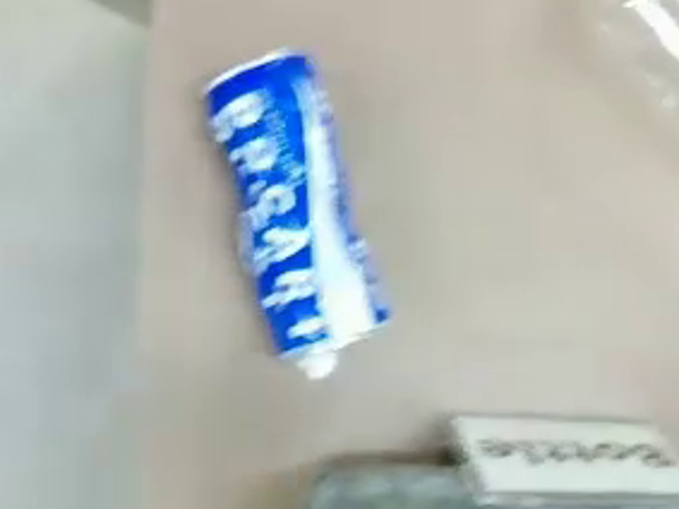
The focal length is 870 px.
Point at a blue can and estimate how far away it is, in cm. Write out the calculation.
Pixel: (272, 118)
Edge pixels: (251, 61), (335, 355)
Size in pixels = √((335 − 251)² + (355 − 61)²) = 306 px
Actual size ≈ 13.1 cm
Distance = focal length × actual size / size in pixels = 870 × 13.1 / 306 = 37.2 cm
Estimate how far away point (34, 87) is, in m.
1.204
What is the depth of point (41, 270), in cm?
123.1
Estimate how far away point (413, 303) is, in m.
0.425
